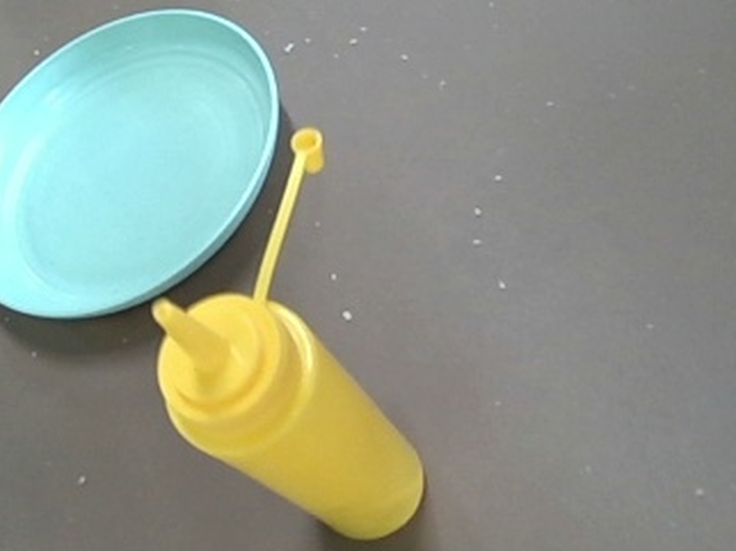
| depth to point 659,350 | 0.359 m |
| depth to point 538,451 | 0.353 m |
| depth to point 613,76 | 0.429 m |
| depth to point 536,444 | 0.354 m |
